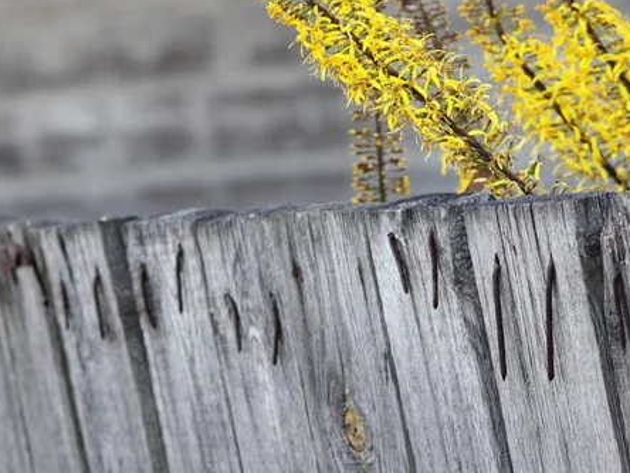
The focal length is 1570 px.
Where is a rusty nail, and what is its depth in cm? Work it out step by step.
Position in the image: (619, 308)
Opposite edges: (616, 272), (623, 348)
Size in pixels = sqrt((623 - 616)**2 + (348 - 272)**2) = 76 px
Physical size ~ 4.7 cm
Distance from the camera = focal length * physical size / size in pixels = 1570 * 4.7 / 76 = 97.1 cm
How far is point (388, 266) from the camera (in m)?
1.099
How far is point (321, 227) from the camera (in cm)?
114.0
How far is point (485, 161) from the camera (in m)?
1.023
